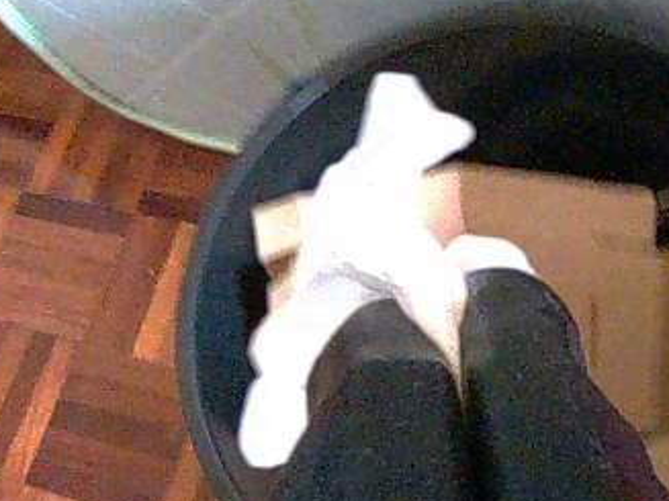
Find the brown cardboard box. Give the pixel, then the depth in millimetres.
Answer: column 594, row 279, 438 mm
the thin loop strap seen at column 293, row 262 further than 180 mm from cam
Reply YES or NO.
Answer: I don't see a thin loop strap.
